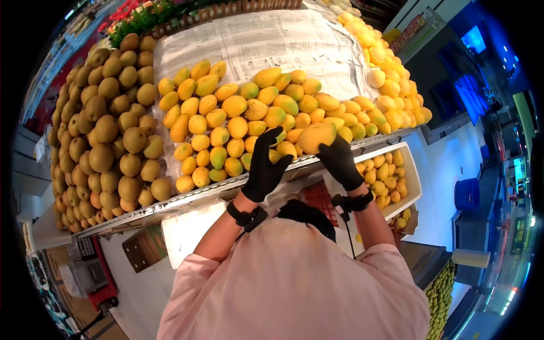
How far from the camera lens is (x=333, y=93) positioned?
681 millimetres

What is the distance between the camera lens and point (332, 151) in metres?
0.393

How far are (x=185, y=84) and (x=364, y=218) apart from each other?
0.670m

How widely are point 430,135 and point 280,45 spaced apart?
2.561m

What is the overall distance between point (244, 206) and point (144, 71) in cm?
61.0

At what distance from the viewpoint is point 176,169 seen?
0.600 metres

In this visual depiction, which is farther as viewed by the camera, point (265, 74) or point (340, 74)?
point (340, 74)

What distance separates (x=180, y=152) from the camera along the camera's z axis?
521 millimetres

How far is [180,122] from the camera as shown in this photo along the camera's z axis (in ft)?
1.595

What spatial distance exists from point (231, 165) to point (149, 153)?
0.303 meters

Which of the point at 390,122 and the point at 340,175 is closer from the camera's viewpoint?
the point at 340,175

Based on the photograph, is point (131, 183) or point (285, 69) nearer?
point (131, 183)

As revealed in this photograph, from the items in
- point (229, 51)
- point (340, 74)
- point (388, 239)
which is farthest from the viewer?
point (340, 74)

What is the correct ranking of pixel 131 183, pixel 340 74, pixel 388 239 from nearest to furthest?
1. pixel 388 239
2. pixel 131 183
3. pixel 340 74

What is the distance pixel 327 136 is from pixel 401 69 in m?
0.844

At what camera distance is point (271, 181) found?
38.0 cm

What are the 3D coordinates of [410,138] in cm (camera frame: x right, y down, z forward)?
(166.1, -50.1, 171.5)

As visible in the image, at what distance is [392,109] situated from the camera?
2.279ft

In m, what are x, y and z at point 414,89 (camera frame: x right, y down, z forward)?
(0.806, -0.526, 0.708)

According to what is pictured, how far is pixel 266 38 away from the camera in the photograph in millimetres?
560

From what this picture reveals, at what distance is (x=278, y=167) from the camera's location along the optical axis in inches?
14.36

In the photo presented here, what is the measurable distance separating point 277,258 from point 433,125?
291.2 centimetres

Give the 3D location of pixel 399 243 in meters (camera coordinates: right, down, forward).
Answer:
(1.110, 0.606, 1.255)
